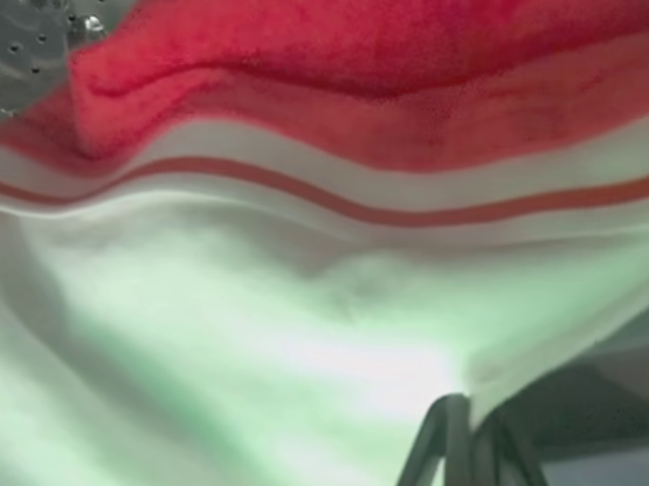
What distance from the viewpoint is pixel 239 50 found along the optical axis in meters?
0.118

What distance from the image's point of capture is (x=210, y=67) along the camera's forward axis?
0.119 metres

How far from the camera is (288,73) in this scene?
11.7 centimetres

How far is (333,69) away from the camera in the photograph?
116 mm
